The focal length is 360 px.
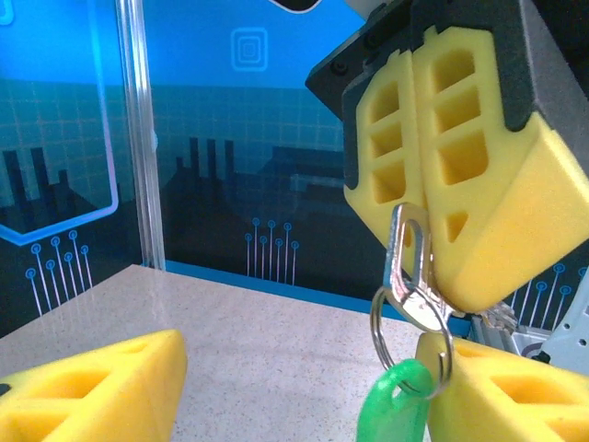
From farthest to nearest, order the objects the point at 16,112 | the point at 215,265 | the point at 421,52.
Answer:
1. the point at 215,265
2. the point at 16,112
3. the point at 421,52

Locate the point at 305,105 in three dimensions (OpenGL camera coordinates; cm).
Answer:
(2.0, 21.6, -67.3)

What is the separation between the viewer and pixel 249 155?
74.1 cm

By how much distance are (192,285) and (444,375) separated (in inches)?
29.15

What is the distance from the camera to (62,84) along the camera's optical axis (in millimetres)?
624

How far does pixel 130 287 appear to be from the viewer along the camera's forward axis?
0.748 meters

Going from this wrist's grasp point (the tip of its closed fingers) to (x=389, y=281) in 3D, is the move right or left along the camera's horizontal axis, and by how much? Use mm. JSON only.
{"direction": "right", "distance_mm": 17}

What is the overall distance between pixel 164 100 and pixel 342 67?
2.418 feet

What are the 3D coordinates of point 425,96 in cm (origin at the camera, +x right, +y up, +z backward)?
(3.1, 3.0, -8.5)

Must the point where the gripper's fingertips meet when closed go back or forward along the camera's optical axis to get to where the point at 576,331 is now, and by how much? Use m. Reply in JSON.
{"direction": "forward", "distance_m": 0.239}

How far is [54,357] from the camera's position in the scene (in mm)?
542

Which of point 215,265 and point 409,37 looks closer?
point 409,37

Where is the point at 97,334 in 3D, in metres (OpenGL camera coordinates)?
(-0.332, -0.192, -0.598)

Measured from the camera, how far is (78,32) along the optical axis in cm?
63.9

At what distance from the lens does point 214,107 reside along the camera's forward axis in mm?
735

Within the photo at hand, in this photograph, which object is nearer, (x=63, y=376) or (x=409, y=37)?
(x=63, y=376)

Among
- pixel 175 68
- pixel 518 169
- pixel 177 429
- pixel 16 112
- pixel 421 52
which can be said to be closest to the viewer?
pixel 518 169

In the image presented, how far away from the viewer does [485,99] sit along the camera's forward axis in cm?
7.2

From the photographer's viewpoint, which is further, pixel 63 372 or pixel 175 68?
pixel 175 68

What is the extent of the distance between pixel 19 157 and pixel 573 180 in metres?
0.720

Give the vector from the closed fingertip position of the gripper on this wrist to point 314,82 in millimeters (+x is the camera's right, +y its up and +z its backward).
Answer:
(6, 86, -41)

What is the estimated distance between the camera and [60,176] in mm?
646

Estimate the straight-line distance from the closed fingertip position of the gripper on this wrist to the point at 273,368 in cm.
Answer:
48.6

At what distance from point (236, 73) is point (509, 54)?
69.5cm

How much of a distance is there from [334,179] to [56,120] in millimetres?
511

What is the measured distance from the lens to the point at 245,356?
562 millimetres

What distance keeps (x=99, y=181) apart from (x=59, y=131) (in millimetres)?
126
